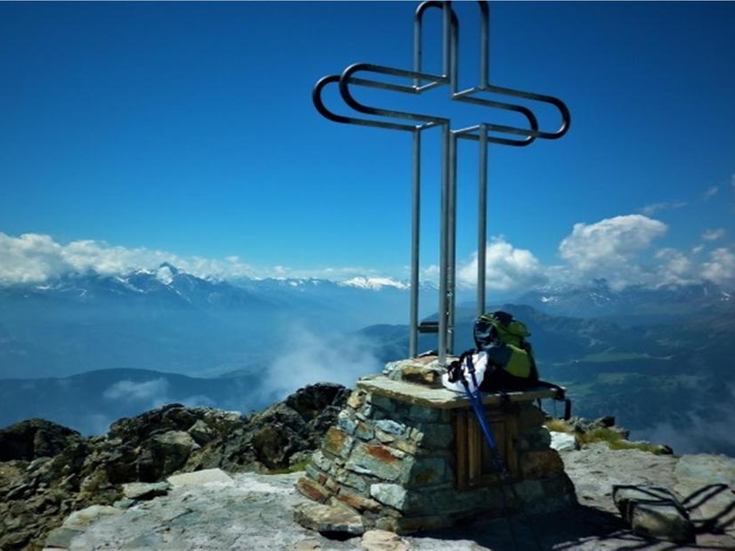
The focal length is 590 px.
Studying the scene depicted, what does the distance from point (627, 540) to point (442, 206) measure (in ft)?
16.3

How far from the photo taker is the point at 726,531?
791cm

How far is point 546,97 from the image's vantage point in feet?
29.4

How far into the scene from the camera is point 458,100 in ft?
27.3

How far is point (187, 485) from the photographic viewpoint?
1042cm

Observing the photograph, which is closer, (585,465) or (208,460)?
(585,465)

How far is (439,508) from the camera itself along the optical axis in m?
7.65

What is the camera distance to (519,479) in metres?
8.33

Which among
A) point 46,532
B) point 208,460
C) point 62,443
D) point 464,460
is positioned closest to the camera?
point 464,460

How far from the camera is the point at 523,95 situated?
871cm

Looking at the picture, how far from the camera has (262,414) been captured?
799 inches

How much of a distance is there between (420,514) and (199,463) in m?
11.2

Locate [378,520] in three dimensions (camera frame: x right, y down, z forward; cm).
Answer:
(14, 319, 764)

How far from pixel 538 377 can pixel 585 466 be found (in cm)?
397

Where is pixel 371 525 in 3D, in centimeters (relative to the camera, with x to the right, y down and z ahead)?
(4, 326, 765)

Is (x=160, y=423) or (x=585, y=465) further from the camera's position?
(x=160, y=423)

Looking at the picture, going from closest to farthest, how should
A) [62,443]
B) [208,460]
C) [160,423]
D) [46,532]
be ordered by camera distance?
[46,532]
[208,460]
[160,423]
[62,443]

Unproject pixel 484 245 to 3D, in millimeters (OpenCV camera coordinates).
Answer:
(1728, -446, 8764)

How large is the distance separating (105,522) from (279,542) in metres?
2.88

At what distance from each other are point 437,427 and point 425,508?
102 cm

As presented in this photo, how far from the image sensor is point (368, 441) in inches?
331

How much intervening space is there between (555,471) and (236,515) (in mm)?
4728

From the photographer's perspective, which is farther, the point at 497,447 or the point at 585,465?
the point at 585,465
